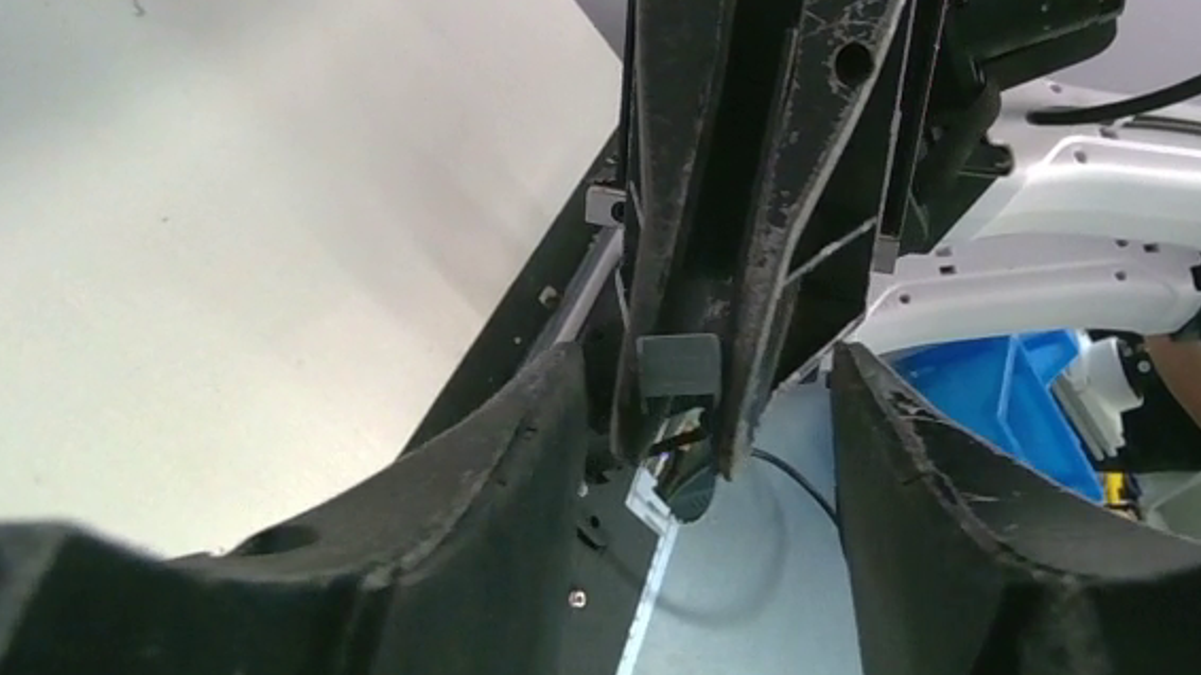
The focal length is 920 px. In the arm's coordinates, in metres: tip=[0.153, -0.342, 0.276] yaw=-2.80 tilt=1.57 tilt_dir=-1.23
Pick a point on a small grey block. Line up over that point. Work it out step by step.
Small grey block: pixel (680, 366)
Spot straight below the gripper: (687, 370)
Error right in the picture ≈ -0.001 m
Error up in the picture ≈ 0.001 m
Picture right, in the arm's axes = (cos(yaw), sin(yaw)) = (cos(-2.80), sin(-2.80)) = (-0.942, -0.335)
Picture up, in the arm's axes = (-sin(yaw), cos(yaw)) = (0.335, -0.942)
Move = error right × picture right + error up × picture up = -0.001 × (-0.942, -0.335) + 0.001 × (0.335, -0.942) = (0.001, -0.001) m
Target = tip + move = (0.153, -0.342) + (0.001, -0.001) = (0.154, -0.343) m
Distance to move = √(0.001² + (-0.001)²) = 0.001 m
Lined up before moving (within 0.02 m)? 0.001 < 0.02, so yes
